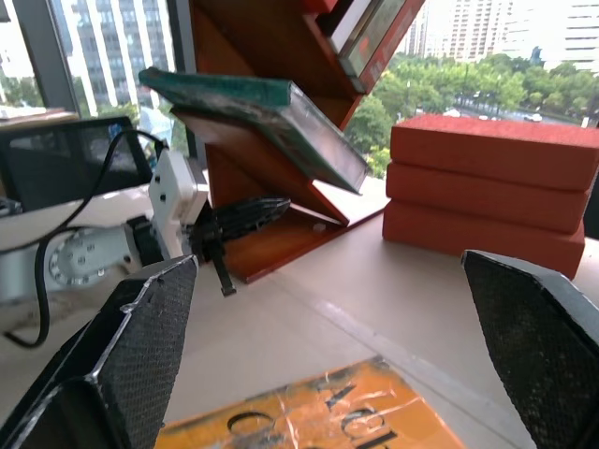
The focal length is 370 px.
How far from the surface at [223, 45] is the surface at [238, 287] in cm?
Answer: 33.6
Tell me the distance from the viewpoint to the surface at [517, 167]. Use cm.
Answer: 41.3
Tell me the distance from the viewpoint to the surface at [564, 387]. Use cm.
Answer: 6.6
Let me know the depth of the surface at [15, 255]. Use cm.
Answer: 31.3
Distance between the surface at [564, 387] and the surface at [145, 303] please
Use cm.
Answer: 7.9
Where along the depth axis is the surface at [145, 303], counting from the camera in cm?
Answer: 7.1
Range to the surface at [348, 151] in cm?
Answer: 36.9
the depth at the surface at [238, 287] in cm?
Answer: 43.1
